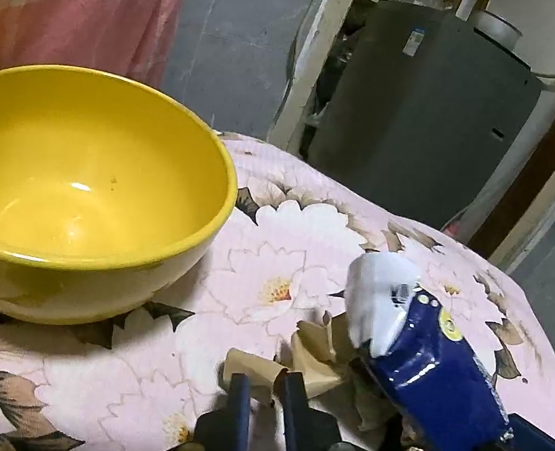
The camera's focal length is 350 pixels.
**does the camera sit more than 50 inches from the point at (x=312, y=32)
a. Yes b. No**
b

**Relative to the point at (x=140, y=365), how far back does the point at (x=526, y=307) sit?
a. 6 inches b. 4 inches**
a

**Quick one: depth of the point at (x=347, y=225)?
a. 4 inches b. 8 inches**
b

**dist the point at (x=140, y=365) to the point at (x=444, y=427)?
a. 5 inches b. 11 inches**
a

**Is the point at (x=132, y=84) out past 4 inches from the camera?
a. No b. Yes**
b

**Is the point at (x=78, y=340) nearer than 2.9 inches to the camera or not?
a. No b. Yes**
a

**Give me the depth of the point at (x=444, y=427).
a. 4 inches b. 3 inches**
a

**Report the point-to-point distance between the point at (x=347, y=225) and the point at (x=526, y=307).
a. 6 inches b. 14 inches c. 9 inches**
c

